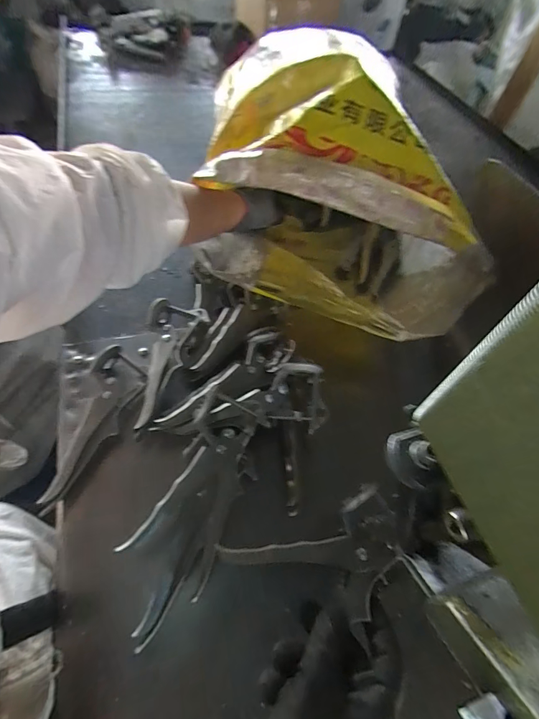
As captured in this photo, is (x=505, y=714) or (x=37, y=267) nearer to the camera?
(x=505, y=714)

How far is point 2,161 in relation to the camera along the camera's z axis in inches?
7.80

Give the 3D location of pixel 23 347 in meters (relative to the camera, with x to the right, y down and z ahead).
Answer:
(-0.553, -0.027, 0.793)

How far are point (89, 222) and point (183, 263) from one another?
0.936 ft

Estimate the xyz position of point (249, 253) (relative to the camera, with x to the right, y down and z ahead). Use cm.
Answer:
(-2.7, -14.1, 47.0)

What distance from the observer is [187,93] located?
86.9 cm

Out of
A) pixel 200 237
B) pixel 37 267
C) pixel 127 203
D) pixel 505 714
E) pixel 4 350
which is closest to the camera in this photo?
pixel 505 714

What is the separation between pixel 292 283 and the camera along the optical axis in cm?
42.3

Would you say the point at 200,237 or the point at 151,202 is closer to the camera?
the point at 151,202

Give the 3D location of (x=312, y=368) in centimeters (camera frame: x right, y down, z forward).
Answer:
(4.3, 0.9, 35.2)

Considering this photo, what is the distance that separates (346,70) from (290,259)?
7.75 inches

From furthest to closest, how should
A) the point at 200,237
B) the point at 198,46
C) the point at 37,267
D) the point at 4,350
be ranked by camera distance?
1. the point at 198,46
2. the point at 4,350
3. the point at 200,237
4. the point at 37,267

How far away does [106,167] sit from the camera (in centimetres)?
26.9

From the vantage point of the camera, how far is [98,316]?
46.3cm

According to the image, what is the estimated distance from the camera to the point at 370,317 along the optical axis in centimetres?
41.6

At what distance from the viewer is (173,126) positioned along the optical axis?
32.07 inches

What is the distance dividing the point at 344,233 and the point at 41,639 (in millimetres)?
591

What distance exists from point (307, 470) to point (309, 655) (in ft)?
0.734

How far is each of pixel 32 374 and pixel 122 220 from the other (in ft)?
2.504

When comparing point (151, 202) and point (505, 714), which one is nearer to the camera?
point (505, 714)

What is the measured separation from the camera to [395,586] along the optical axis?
1.039ft

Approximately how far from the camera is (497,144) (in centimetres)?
87.5

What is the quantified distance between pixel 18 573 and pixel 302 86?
541 mm
